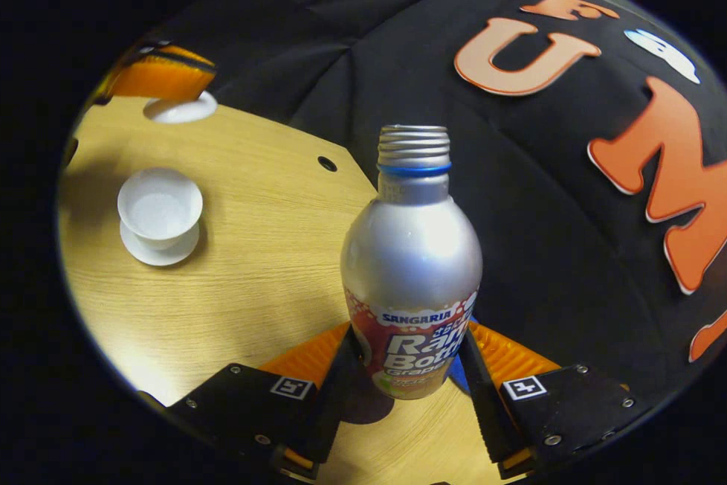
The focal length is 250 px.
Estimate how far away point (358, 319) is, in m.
0.102
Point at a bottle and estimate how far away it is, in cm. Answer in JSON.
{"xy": [409, 262], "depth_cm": 8.3}
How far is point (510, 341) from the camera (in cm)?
11.0
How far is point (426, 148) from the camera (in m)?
0.078
